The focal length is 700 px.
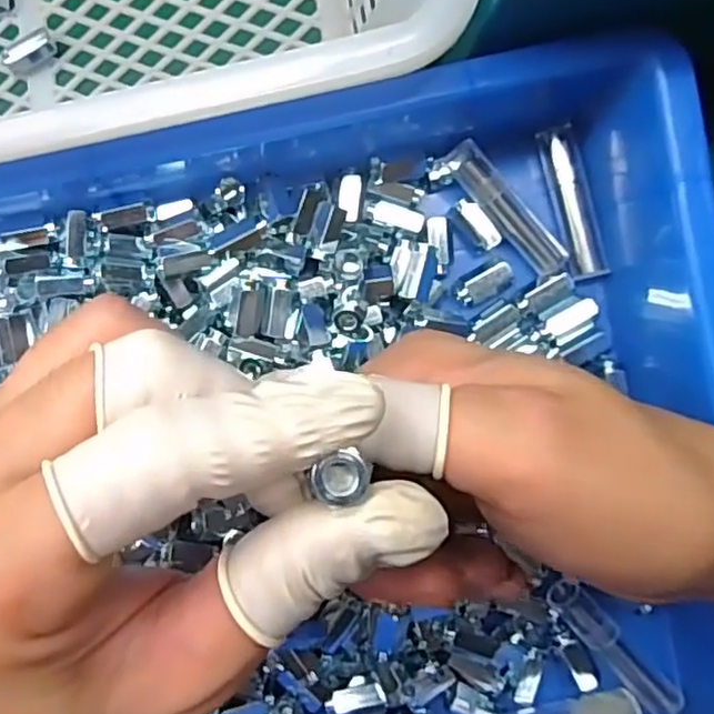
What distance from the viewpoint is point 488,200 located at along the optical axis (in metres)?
0.267

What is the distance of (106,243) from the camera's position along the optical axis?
0.804ft

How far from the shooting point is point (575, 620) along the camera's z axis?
0.277m

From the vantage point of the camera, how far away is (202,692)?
13.1 cm

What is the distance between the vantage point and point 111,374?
0.399 feet

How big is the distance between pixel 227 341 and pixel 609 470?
0.461 ft

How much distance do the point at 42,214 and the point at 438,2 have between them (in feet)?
0.495

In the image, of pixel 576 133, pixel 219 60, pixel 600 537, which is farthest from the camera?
pixel 576 133

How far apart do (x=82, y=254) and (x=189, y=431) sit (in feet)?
0.517

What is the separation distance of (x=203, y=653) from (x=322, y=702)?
15.2 centimetres

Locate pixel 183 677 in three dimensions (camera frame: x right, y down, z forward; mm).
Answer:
(-33, 59, 130)

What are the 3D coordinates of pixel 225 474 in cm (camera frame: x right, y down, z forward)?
(-2.3, 1.9, 11.6)

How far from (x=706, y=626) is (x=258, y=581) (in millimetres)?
211

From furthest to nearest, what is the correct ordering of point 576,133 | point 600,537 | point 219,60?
1. point 576,133
2. point 219,60
3. point 600,537

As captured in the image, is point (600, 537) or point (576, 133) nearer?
point (600, 537)

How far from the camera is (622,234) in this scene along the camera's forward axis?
0.909ft

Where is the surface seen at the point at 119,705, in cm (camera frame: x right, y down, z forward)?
(-4.5, 6.4, 12.7)

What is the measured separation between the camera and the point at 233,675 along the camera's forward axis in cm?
13.4

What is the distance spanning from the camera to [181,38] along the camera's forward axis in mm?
184

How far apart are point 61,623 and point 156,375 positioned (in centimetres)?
4.5

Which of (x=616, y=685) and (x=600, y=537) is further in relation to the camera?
(x=616, y=685)

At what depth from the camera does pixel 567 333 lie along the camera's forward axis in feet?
0.910
